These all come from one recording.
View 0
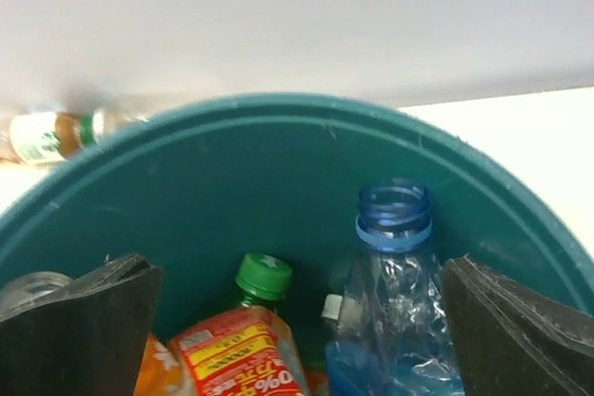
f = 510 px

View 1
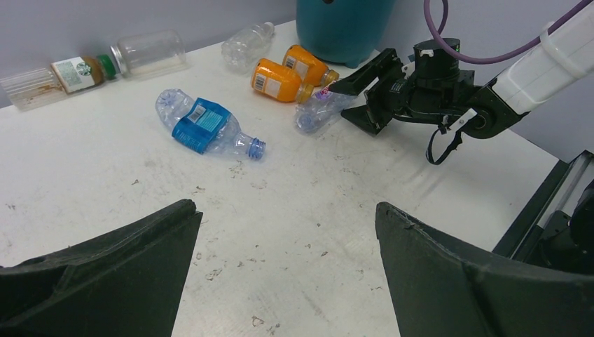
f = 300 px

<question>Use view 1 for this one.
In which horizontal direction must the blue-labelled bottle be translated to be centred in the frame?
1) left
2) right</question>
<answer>2</answer>
